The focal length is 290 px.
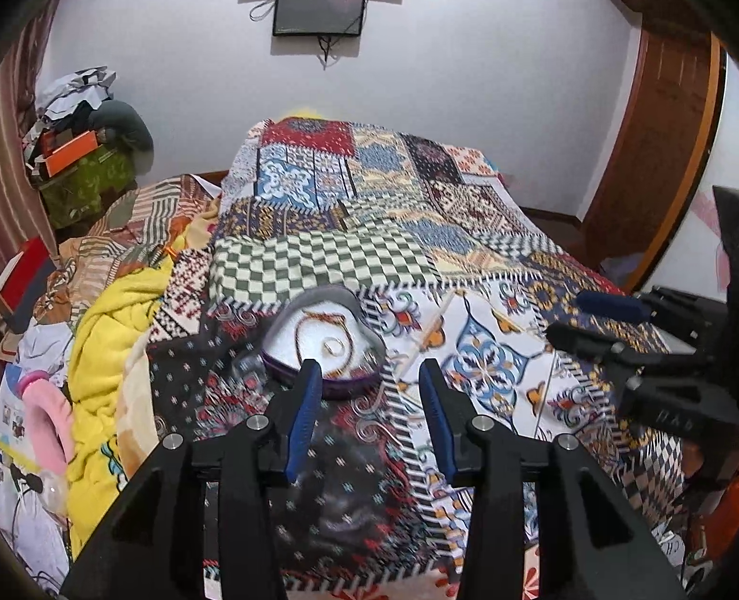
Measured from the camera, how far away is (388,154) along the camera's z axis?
68.8 centimetres

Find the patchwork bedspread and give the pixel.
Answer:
(485, 362)

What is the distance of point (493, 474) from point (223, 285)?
0.938ft

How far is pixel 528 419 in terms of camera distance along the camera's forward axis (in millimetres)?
231

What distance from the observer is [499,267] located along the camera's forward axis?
0.351 meters

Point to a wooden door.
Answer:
[657, 153]

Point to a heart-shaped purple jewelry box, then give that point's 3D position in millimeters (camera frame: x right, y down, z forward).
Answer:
(343,392), at (-21, 74, 226)

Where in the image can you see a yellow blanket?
(103, 330)

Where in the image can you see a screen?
(318, 10)

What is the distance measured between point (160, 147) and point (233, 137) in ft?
1.447

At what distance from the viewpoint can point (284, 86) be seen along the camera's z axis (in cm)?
108.1

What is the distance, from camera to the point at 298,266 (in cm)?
31.3

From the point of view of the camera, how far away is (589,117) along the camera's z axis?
1280 mm

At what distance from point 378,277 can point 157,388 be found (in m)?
0.255

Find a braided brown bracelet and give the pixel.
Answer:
(309, 316)

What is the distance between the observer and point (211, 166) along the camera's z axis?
1298 millimetres

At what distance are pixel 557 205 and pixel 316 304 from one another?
90.45 inches

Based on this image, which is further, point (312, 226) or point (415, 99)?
point (415, 99)

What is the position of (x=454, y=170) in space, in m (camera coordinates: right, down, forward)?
(0.231, -0.353, 0.722)

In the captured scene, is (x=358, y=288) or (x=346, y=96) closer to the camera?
(x=358, y=288)

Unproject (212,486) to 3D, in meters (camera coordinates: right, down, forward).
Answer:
(-0.117, 0.140, 0.162)

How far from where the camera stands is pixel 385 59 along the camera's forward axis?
3.442ft

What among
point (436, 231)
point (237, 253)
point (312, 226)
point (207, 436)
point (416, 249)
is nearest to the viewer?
point (207, 436)
